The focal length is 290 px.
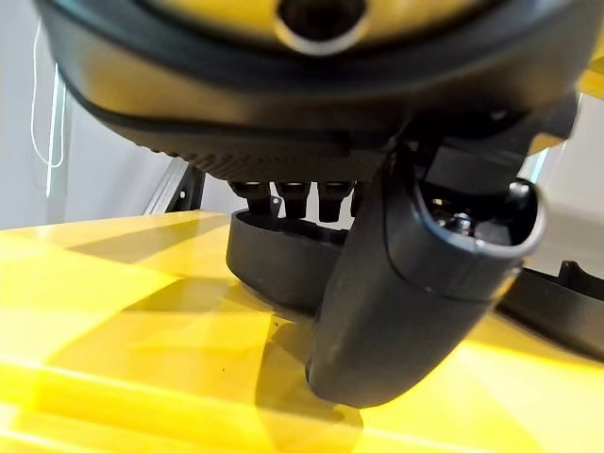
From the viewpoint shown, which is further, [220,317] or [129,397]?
[220,317]

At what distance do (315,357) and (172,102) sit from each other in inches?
2.76

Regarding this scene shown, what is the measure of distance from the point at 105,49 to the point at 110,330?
0.087 meters

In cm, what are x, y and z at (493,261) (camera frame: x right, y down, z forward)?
(3.2, 0.4, 5.0)

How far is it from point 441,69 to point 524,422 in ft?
0.400

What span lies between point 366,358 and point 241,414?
0.038m

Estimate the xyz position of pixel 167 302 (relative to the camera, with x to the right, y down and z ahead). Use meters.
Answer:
(-0.061, 0.027, 0.121)

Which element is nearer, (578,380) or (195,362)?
(195,362)

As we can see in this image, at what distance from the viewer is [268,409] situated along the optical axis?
79 mm

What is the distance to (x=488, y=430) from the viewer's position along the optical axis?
9.2 cm

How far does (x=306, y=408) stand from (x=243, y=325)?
1.77 inches

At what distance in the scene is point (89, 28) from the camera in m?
0.039

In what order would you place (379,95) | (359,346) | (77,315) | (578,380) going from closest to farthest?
1. (379,95)
2. (359,346)
3. (77,315)
4. (578,380)

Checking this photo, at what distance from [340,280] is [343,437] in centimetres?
4.5

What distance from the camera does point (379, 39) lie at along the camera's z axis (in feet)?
0.134

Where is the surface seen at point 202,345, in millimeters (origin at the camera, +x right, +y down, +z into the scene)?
(-38, 37, 98)

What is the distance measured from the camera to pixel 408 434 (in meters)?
0.082

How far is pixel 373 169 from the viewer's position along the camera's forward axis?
76 mm

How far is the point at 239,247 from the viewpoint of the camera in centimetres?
14.1

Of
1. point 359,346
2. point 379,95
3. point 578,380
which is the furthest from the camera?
point 578,380

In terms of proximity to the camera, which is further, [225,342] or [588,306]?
[588,306]

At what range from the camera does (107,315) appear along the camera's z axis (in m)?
0.103

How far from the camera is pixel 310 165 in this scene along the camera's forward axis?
0.079 m
